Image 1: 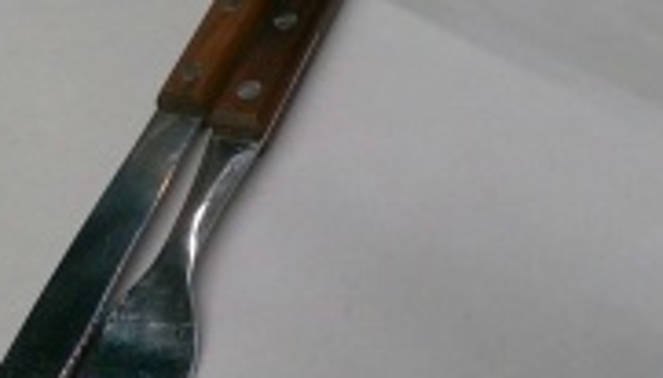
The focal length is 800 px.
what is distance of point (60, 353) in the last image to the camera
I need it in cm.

Roughly 14.6 cm

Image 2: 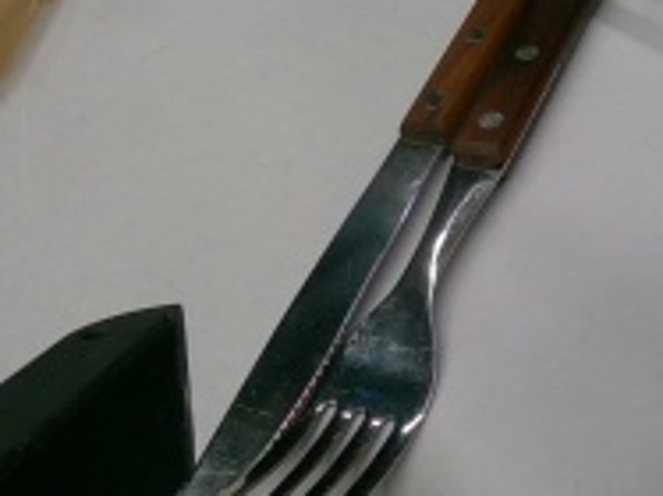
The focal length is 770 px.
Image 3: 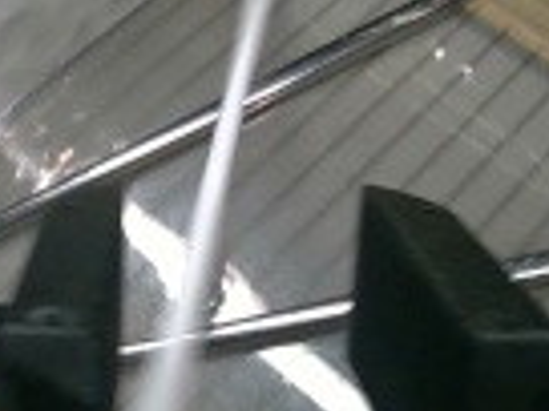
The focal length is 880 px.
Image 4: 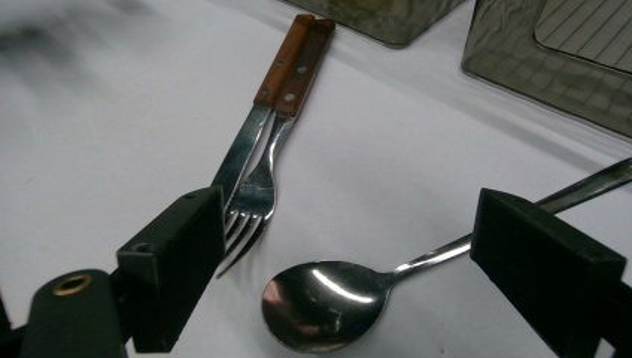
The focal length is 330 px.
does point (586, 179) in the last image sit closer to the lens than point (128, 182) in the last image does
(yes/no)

Yes

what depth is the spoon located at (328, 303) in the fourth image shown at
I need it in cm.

Roughly 12.1 cm

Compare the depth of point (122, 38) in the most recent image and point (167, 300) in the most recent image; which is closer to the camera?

Point (167, 300) in the most recent image

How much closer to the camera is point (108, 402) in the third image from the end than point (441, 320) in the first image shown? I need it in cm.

7.0 cm

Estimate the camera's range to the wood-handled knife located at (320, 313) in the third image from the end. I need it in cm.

Roughly 16.3 cm

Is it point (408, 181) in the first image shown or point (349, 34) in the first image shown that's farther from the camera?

Point (349, 34) in the first image shown

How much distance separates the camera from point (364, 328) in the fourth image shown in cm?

Roughly 11.9 cm

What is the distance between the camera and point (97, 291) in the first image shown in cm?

Roughly 15.5 cm

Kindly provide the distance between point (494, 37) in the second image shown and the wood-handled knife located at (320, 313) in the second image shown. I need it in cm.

Roughly 9.1 cm

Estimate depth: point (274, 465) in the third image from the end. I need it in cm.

Roughly 14.4 cm

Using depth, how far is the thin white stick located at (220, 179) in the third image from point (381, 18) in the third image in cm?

Roughly 6.6 cm

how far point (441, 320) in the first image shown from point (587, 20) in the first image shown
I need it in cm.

Roughly 9.5 cm

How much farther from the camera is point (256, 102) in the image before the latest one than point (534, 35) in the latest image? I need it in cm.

7.4 cm

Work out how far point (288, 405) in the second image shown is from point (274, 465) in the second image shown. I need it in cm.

Roughly 1.2 cm

